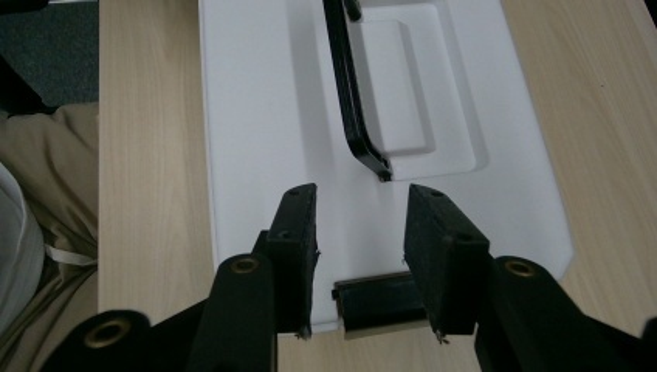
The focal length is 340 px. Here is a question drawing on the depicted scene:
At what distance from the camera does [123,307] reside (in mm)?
287

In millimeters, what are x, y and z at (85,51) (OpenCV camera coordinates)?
(-768, -425, 1060)

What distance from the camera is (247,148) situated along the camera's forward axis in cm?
17.2

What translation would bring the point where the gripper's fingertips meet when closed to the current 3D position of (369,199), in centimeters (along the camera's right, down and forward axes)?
(1.2, 0.0, 5.4)

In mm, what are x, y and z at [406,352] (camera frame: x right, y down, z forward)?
(67, 142, 285)

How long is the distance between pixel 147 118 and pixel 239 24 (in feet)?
0.615

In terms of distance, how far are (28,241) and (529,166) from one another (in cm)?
47.1

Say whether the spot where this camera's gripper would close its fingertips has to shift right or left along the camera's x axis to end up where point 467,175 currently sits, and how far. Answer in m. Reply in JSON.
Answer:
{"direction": "right", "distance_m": 0.062}

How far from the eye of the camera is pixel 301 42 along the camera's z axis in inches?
7.45

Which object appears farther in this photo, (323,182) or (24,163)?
(24,163)

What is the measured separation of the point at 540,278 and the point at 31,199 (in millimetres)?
509

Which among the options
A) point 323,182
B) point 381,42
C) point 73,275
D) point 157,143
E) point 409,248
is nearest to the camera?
point 409,248

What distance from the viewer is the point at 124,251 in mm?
297

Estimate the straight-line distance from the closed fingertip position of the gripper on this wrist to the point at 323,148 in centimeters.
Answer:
6.6

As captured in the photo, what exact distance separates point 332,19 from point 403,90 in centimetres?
5.5

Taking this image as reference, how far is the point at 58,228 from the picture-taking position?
1.293ft

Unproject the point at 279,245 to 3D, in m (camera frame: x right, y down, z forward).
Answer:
(-0.011, 0.013, 0.074)

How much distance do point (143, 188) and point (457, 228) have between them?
30.9 centimetres

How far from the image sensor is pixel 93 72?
104.6 centimetres

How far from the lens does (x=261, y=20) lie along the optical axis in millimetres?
193

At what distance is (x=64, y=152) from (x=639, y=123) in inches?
25.24

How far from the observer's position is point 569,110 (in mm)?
348

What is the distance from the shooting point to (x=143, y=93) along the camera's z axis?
0.335 meters

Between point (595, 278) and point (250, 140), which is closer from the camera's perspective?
point (250, 140)

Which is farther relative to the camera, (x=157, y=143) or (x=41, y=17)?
(x=41, y=17)

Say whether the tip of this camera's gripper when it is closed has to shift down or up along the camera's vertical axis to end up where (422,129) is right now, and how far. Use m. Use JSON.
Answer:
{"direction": "up", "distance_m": 0.037}

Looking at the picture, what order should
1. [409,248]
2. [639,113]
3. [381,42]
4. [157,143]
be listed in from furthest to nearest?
[639,113] → [157,143] → [381,42] → [409,248]
